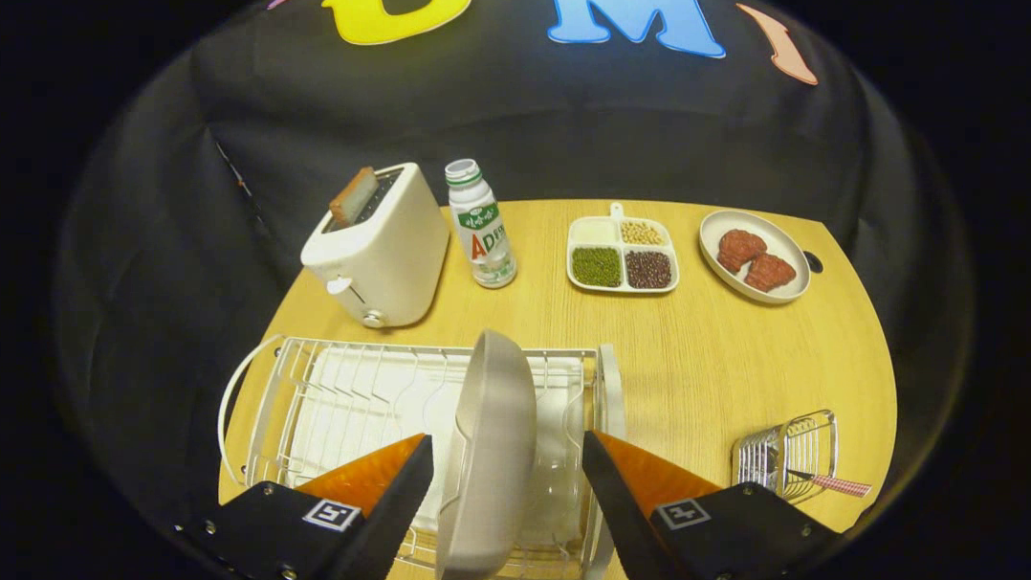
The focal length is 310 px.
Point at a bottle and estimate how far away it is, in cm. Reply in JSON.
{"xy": [480, 227], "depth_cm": 33.5}
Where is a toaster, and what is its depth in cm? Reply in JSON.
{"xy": [377, 246], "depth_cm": 30.0}
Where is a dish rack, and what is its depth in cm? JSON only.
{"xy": [343, 404], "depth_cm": 34.4}
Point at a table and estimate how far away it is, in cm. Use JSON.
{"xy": [735, 361], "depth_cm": 31.3}
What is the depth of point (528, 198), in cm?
64.4
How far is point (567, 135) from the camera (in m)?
0.512
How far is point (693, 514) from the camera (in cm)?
6.0
